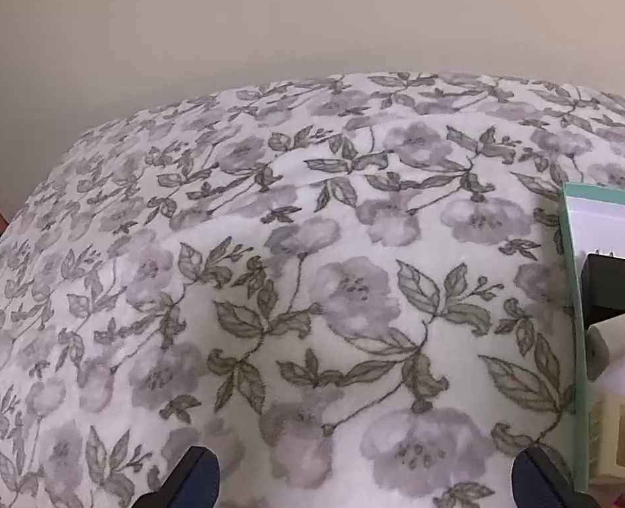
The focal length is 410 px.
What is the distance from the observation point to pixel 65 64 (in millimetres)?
687

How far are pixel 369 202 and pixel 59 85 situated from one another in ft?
2.62

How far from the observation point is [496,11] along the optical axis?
43.5 centimetres

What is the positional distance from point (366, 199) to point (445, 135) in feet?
0.40

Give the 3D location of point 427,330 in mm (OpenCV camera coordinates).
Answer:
(80, 52, 273)

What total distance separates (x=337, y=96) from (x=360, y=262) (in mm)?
296

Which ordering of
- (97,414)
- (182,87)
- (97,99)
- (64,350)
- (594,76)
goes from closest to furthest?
(97,414)
(64,350)
(594,76)
(182,87)
(97,99)

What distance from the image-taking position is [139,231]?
0.45 metres

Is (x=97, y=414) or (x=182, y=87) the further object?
(x=182, y=87)

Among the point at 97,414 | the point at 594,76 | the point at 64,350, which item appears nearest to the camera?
the point at 97,414

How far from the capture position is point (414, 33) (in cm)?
50.0

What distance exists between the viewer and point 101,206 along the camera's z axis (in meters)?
0.52

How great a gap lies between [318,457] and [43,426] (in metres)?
0.28

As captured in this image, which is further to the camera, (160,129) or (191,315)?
(160,129)

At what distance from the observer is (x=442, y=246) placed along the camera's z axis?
1.043 ft

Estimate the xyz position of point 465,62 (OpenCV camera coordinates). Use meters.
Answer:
(0.199, -0.279, 0.500)

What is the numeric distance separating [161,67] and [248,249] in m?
0.50

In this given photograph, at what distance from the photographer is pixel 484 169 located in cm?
36.5

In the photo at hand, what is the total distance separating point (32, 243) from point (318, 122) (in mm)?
469

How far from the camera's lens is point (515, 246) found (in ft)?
0.98

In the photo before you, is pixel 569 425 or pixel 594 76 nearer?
pixel 569 425

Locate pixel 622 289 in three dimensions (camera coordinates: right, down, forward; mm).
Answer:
(208, 13, 219)

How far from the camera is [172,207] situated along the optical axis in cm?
45.7
